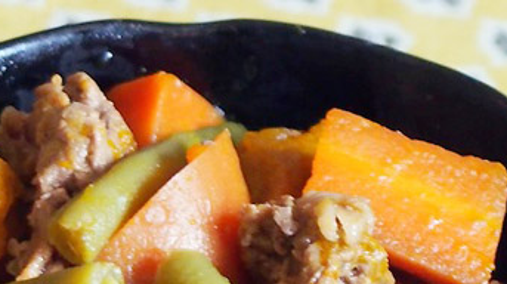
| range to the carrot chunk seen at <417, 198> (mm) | 285 |
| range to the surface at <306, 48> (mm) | 325 |
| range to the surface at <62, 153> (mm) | 282 |
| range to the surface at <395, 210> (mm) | 284 |
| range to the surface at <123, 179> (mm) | 277 |
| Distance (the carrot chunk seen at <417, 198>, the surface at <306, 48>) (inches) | 2 |
